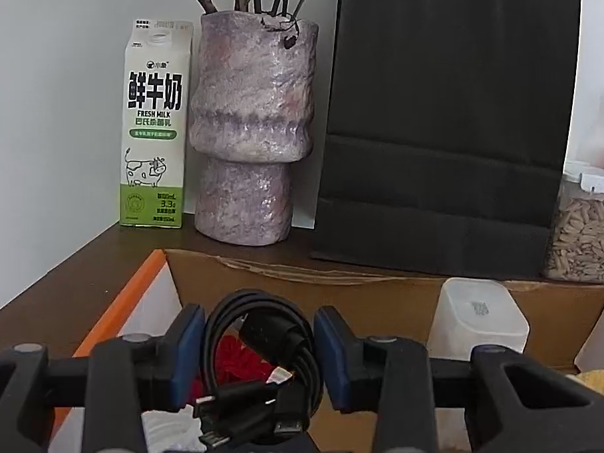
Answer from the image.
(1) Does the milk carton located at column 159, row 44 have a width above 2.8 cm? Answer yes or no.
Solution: Yes
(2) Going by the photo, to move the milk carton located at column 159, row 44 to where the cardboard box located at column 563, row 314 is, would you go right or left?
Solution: Right
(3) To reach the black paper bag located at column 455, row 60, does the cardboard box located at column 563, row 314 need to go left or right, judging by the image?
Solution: Left
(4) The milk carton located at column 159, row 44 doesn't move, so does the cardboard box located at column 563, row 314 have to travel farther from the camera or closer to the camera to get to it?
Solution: Farther
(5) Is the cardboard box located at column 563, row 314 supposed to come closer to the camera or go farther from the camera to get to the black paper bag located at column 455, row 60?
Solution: Farther
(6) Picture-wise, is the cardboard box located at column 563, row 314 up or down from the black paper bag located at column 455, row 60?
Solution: Down
